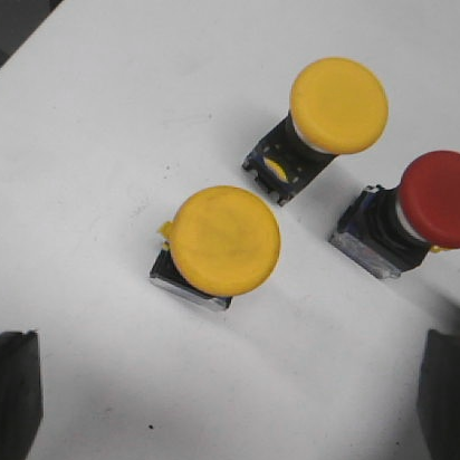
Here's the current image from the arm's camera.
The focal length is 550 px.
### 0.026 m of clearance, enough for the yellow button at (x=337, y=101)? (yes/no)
no

